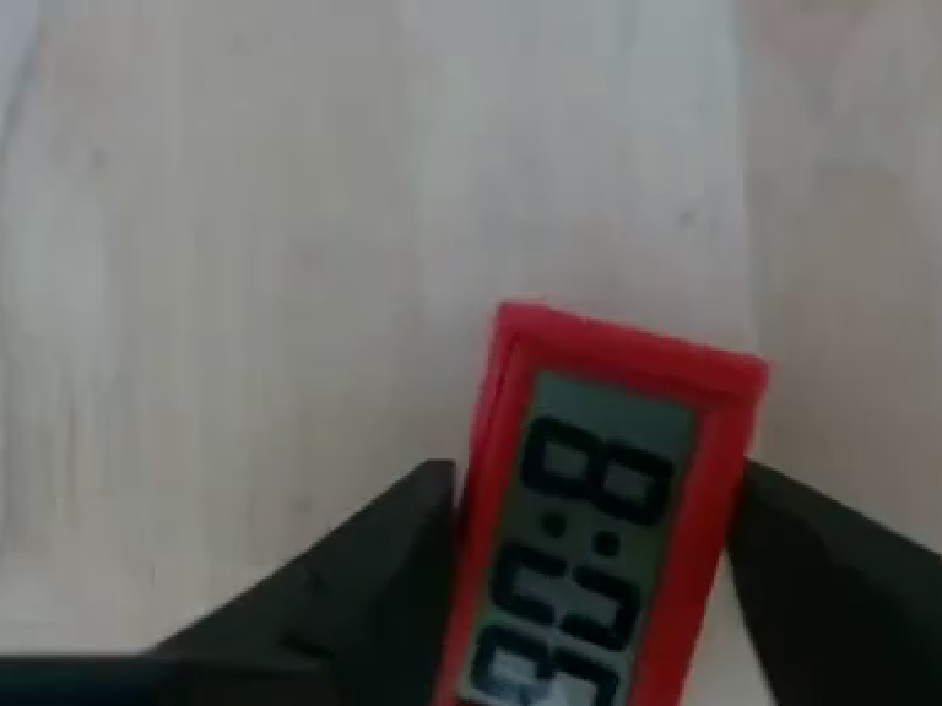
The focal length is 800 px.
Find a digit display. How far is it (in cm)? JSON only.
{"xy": [592, 501], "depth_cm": 9.3}
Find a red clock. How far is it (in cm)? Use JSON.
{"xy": [614, 413], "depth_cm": 9.3}
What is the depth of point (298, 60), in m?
0.111
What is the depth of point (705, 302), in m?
0.107
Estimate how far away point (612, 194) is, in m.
0.108
